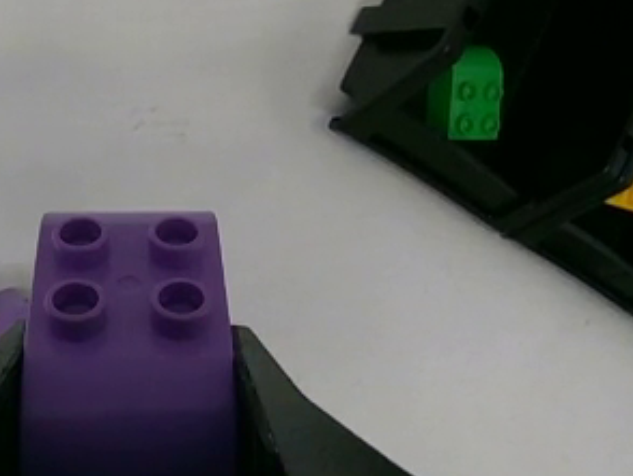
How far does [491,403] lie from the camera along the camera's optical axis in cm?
51.7

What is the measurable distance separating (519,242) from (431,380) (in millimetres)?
92

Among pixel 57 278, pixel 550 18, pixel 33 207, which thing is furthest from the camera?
pixel 550 18

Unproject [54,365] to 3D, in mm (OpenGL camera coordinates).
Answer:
(-39, -19, -121)

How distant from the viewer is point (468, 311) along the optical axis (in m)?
0.494

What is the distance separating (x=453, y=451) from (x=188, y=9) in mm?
295

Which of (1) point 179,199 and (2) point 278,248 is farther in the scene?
(2) point 278,248

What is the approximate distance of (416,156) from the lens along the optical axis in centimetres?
41.6

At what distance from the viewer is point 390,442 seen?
48.1cm

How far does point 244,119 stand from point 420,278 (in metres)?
0.140

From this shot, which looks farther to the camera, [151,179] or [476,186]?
[476,186]

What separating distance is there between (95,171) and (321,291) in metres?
0.137

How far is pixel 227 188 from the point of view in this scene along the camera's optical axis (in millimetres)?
399

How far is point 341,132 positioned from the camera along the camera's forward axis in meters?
0.396

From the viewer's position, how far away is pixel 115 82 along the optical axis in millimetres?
361

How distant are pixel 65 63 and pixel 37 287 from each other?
237mm

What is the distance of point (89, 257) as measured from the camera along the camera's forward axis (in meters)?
0.140

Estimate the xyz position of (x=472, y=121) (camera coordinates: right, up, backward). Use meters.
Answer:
(0.076, 0.058, -0.438)

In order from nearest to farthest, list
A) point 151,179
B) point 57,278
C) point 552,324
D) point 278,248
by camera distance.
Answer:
point 57,278
point 151,179
point 278,248
point 552,324

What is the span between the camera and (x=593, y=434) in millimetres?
568

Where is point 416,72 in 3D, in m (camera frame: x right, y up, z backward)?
(0.041, 0.069, -0.364)

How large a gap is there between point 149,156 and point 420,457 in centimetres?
24.1

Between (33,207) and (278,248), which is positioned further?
(278,248)
